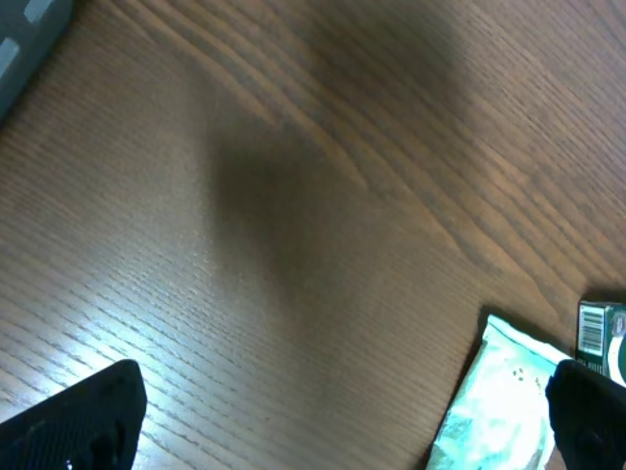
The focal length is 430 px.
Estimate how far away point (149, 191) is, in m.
0.21
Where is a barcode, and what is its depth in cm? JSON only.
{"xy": [590, 313], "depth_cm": 28.2}
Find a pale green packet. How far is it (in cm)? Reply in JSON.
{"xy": [497, 435], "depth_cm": 23.9}
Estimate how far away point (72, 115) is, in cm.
20.5
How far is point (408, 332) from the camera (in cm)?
25.4
